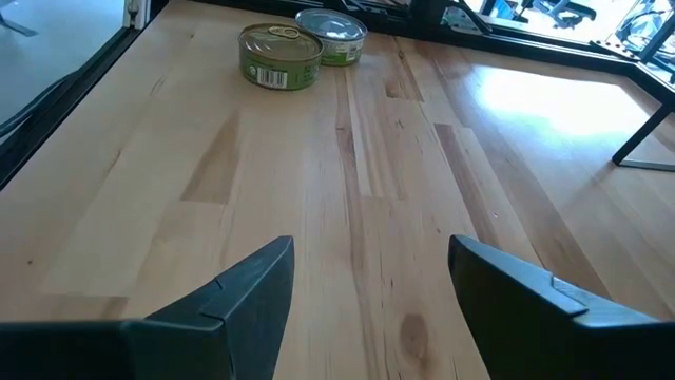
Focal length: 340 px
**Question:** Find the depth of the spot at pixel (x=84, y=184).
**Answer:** 222mm

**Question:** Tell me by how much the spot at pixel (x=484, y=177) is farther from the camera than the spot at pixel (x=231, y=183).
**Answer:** 62mm

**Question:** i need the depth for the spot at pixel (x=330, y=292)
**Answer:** 202mm

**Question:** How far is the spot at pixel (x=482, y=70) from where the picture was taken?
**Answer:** 481mm

